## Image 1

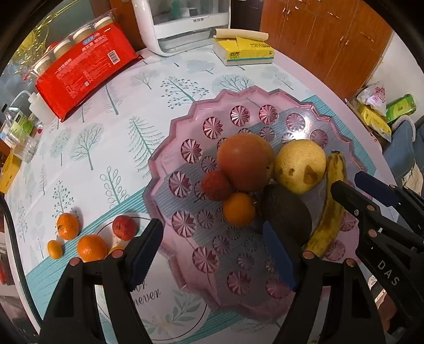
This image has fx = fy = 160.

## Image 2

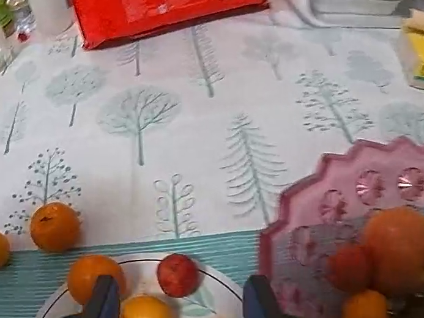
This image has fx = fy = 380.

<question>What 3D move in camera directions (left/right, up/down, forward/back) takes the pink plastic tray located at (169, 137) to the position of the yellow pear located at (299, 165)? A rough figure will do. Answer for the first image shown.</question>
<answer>Right by 6 in, down by 1 in, back by 0 in.</answer>
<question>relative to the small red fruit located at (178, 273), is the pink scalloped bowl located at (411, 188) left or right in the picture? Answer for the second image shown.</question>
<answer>Right.</answer>
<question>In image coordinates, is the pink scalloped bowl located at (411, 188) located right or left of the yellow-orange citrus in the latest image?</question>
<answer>Right.</answer>
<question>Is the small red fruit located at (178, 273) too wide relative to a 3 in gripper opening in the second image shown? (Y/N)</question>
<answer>N.</answer>
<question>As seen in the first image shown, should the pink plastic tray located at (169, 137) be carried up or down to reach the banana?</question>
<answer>Down.</answer>
